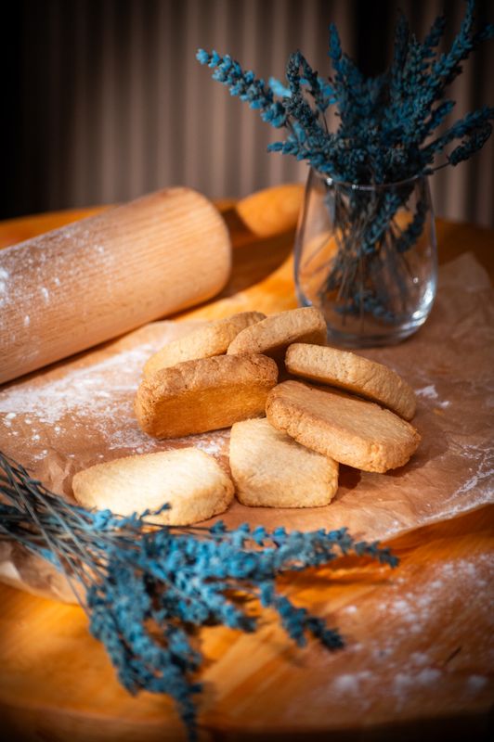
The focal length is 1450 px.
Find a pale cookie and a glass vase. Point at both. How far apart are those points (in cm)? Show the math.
Pale cookie: at (158, 487), depth: about 68.6 cm
Glass vase: at (366, 259), depth: about 83.7 cm
Difference across the image: about 16.3 cm
Depth difference = 83.7 - 68.6 = 15.1 cm
Total distance = sqrt(difference across the image^2 + depth difference^2) = sqrt(16.3^2 + 15.1^2) = 22.2 cm
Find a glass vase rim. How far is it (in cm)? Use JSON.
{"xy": [371, 185], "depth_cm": 80.9}
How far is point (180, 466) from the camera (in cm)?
70.2
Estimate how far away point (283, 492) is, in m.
0.69
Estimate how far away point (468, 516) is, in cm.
69.7
